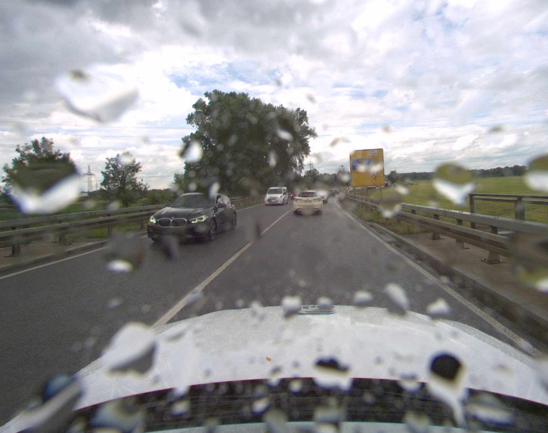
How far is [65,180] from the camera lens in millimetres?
34742

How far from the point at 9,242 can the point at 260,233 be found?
633cm

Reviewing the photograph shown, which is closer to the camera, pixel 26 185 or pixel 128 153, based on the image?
pixel 26 185

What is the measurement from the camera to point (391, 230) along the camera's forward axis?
10462 millimetres

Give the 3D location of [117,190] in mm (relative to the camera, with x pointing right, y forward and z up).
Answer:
(-20774, 44531, 3588)

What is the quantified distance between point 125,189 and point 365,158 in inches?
1288

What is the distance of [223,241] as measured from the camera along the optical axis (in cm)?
955

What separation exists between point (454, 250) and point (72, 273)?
24.8 ft

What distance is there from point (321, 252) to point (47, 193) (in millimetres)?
36986

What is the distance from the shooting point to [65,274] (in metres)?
6.22

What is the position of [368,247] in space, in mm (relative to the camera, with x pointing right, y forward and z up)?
(2473, 7963, -770)

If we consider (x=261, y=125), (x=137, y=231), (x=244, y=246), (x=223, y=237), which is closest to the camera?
(x=244, y=246)

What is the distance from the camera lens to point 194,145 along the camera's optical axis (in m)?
80.3

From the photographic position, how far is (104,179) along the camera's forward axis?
148 feet

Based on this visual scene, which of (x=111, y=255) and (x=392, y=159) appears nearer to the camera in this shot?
(x=111, y=255)

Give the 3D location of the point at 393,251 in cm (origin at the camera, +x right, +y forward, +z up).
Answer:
(285, 728, -81)

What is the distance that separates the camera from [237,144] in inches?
2997

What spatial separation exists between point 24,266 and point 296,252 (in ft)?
18.6

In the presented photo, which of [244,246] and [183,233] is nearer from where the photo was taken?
[244,246]

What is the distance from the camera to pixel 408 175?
3552cm

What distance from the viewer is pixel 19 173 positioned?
3303cm

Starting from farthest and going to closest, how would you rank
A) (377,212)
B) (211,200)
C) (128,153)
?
1. (128,153)
2. (377,212)
3. (211,200)

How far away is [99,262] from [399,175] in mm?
34894
